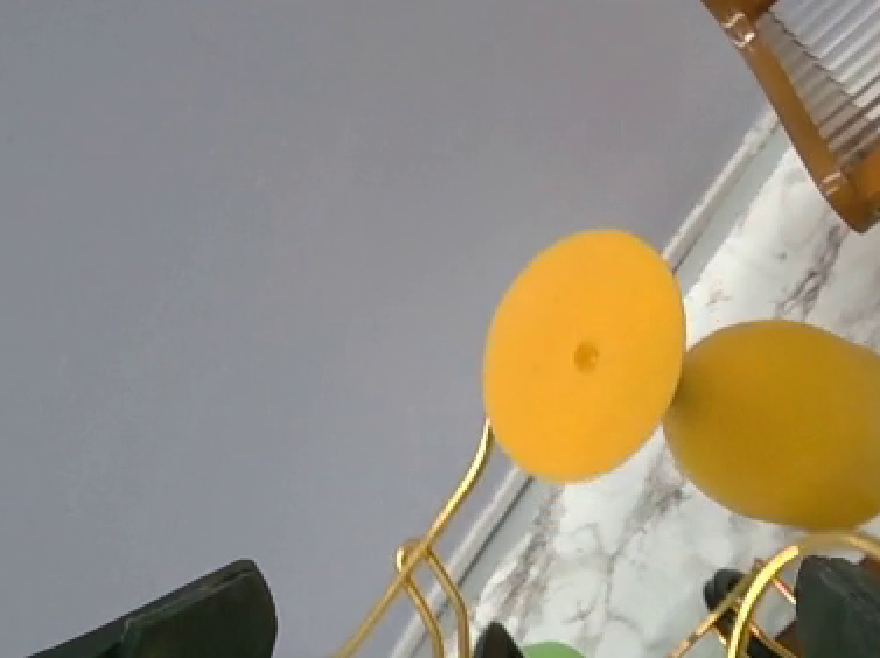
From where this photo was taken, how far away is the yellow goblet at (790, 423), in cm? About 31.7 cm.
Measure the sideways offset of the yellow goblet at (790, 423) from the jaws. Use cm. It's 8.2 cm right.
